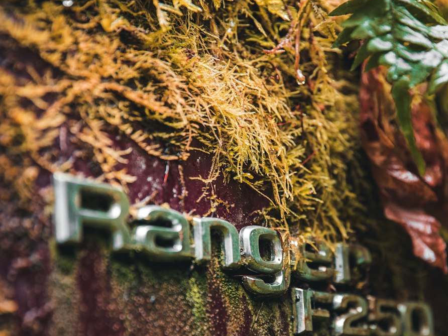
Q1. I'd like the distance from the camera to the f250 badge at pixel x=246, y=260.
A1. approx. 41.9cm

